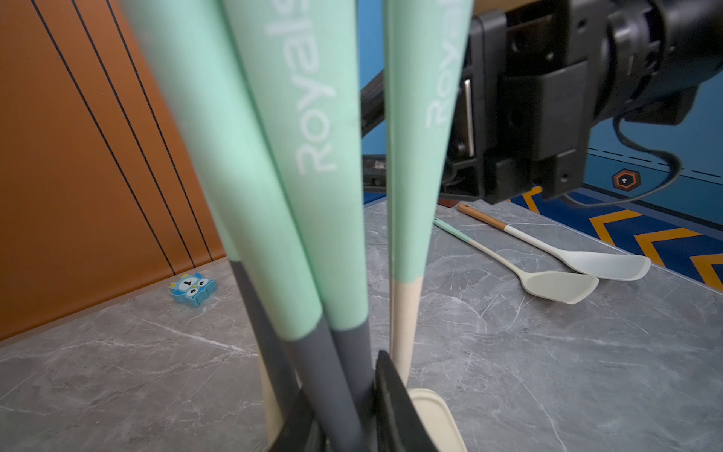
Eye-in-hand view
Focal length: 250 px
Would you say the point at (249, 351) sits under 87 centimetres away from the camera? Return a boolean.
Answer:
true
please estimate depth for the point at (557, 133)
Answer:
9 centimetres
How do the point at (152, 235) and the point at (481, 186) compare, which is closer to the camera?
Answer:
the point at (481, 186)
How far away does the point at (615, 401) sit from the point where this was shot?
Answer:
30 centimetres
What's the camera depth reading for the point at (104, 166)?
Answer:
40 centimetres
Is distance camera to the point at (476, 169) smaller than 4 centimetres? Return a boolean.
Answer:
false
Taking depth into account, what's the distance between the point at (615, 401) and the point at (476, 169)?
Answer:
40 centimetres
